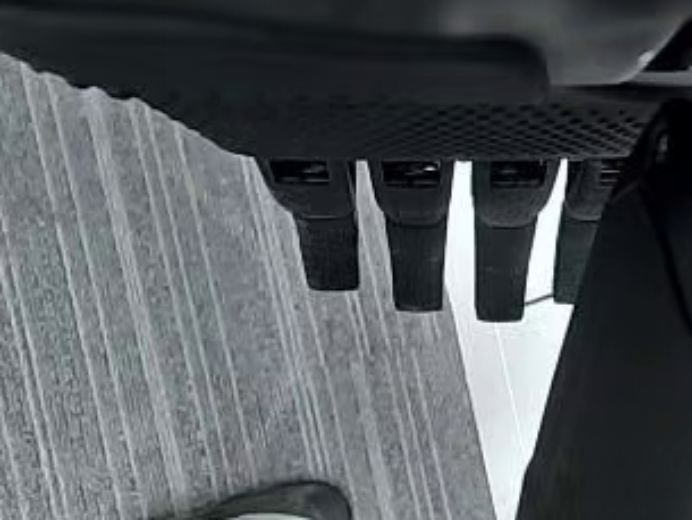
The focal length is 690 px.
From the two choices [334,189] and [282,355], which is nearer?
[334,189]

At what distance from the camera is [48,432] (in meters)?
0.588

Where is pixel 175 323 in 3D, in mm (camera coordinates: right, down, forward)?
(-139, 55, 613)

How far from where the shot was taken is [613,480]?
0.231ft

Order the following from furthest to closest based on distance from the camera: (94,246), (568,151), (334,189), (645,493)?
1. (94,246)
2. (334,189)
3. (568,151)
4. (645,493)

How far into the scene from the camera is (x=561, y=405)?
3.11 inches

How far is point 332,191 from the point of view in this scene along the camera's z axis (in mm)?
141

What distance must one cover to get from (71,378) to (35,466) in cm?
7.1

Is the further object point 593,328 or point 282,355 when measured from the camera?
point 282,355

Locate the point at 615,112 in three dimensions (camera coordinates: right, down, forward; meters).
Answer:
(0.031, -0.017, 0.077)

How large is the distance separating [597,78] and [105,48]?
0.148 feet

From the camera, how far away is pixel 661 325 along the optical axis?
6.1cm

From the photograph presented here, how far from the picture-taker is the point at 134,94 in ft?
0.253

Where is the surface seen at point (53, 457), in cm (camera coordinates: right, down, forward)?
(-22.4, 15.6, 58.6)

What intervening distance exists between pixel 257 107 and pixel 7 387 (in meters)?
0.569

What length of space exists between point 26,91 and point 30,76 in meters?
0.014

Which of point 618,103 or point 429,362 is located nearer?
point 618,103

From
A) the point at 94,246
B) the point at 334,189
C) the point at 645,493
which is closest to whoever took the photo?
the point at 645,493

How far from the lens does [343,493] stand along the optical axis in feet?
2.059

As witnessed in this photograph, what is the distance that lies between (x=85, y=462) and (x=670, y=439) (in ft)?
1.954

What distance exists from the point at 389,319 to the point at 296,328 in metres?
0.087

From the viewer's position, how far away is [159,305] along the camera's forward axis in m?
0.611

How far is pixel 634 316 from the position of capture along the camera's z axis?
64 mm
